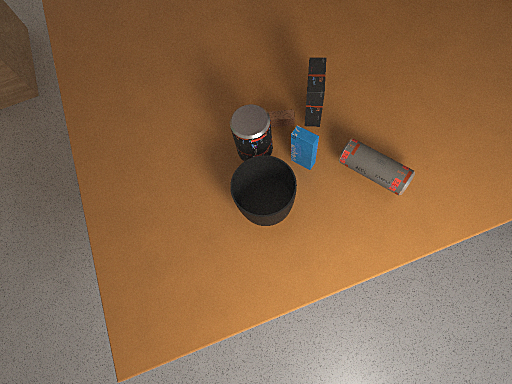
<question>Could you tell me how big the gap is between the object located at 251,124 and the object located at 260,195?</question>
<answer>1 inch.</answer>
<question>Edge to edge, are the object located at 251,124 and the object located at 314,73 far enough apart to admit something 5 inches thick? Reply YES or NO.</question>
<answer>NO.</answer>
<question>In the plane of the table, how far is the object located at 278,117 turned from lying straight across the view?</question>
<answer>2°.</answer>
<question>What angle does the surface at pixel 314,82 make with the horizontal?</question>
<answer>0°.</answer>
